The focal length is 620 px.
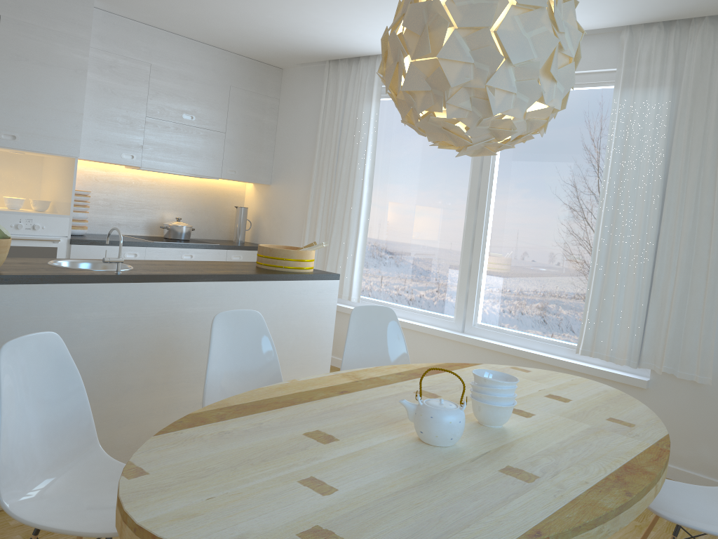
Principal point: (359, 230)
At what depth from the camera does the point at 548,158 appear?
4367mm

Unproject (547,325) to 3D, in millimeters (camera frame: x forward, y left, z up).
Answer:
(4309, -1307, -659)

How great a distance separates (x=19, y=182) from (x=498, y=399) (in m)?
4.27

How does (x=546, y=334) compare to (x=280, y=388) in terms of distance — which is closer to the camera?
(x=280, y=388)

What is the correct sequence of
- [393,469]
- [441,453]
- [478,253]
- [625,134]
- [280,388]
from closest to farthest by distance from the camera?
[393,469], [441,453], [280,388], [625,134], [478,253]

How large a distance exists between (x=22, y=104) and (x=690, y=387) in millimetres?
4613

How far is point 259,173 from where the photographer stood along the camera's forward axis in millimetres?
6045

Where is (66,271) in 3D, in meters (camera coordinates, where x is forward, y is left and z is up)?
(2.87, 1.35, -0.19)

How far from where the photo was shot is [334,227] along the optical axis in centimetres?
540

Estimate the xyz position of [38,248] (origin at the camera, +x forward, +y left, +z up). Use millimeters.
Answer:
(4402, 2276, -126)

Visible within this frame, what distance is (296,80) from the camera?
5998mm

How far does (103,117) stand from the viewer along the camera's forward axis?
484 centimetres

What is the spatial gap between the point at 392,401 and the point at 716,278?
2359 mm

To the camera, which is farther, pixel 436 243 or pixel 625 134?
pixel 436 243

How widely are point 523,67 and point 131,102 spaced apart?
4023 millimetres

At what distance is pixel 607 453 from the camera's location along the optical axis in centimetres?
185

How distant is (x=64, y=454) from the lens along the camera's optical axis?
1901 mm

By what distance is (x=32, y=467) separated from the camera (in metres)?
1.77

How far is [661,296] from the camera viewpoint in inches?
145

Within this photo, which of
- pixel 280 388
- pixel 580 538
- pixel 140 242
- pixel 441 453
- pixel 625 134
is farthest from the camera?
pixel 140 242

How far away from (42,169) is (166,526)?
4419 millimetres

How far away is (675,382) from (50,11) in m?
4.72

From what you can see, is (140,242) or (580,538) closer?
(580,538)
